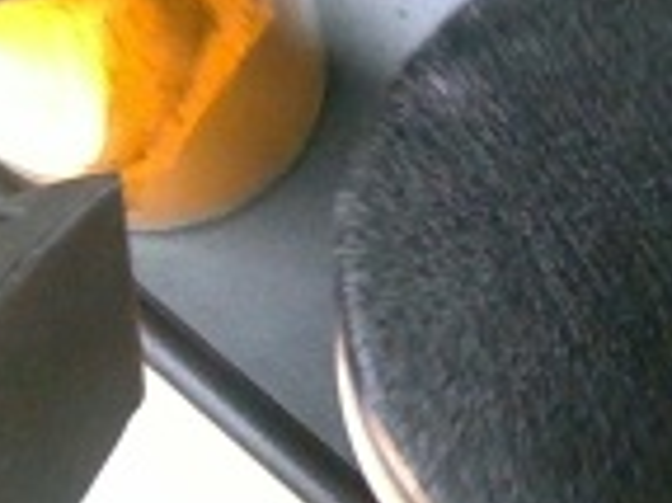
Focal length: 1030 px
| pixel (x=213, y=392) camera range | 20.2 centimetres |
| pixel (x=218, y=180) depth estimate | 18.6 centimetres |
| pixel (x=326, y=481) distance from lens | 19.7 centimetres |
| pixel (x=199, y=275) depth value | 21.1 centimetres |
| range to pixel (x=180, y=242) | 21.2 centimetres |
| pixel (x=162, y=242) depth (from camera) | 21.3 centimetres |
| pixel (x=218, y=180) ↔ pixel (x=326, y=481) distance | 5.9 centimetres |
